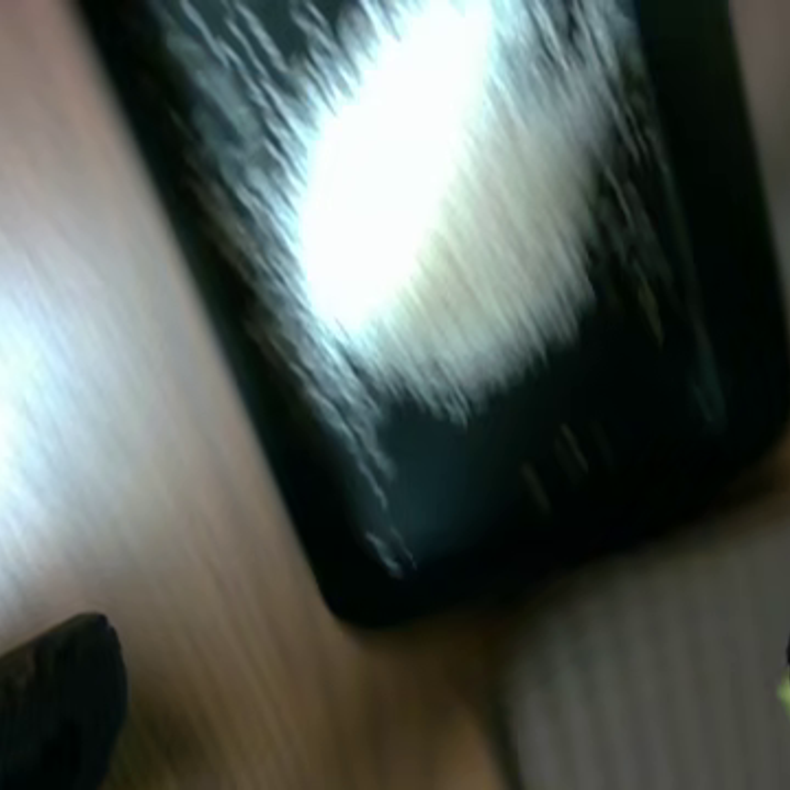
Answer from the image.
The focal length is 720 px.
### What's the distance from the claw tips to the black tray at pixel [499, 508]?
18.7 cm.

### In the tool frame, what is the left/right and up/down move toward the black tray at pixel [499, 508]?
Right by 1.8 cm and down by 9.1 cm.

